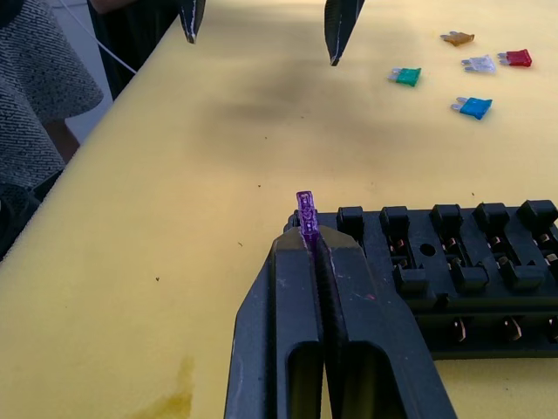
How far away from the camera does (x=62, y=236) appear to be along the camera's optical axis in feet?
0.504

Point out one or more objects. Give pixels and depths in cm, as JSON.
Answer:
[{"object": "purple fuse", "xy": [307, 212], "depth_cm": 10.8}]

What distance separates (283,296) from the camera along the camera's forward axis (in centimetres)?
6.4

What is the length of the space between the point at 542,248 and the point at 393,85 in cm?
14.4

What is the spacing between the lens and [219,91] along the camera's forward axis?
0.750 feet

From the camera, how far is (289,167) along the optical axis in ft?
0.587

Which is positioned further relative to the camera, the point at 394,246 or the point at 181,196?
the point at 181,196

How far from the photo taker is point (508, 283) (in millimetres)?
110

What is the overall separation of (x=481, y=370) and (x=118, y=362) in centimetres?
12.4

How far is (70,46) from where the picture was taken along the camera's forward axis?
0.620 m

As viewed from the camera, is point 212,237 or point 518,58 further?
point 518,58

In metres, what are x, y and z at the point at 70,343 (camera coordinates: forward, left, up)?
(0.121, 0.075, -0.049)

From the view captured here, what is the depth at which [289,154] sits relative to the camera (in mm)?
185

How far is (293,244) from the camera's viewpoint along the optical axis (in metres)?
0.082

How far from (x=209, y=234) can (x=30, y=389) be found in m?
0.081

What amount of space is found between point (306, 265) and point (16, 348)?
0.116 m

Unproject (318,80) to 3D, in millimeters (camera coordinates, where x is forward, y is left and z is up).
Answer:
(235, -26, 87)

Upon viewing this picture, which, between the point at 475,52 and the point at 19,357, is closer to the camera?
the point at 19,357
